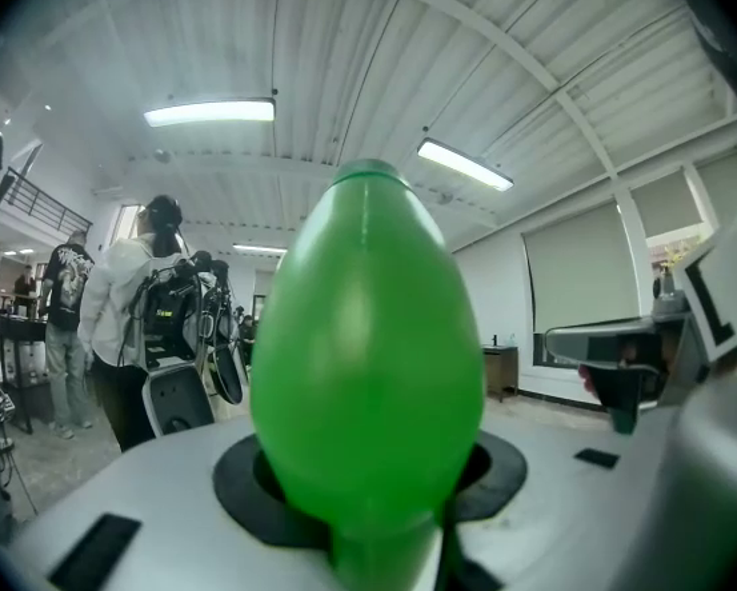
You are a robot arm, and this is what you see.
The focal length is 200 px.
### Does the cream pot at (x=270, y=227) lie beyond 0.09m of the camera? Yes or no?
The camera can't see the cream pot from here.

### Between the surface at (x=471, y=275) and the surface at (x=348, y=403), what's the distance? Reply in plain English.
About 4.42m.

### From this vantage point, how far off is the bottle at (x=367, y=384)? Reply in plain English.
Roughly 0.05m from the viewpoint.

